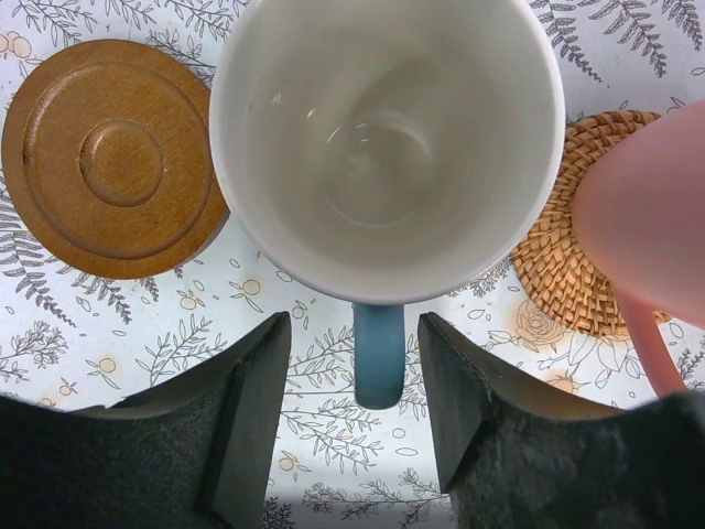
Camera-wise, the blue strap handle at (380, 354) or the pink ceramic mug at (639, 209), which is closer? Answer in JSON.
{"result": "blue strap handle"}
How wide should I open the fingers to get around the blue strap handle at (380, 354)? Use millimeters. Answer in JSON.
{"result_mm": 13}
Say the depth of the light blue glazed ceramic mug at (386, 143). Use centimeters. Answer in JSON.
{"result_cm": 19.3}
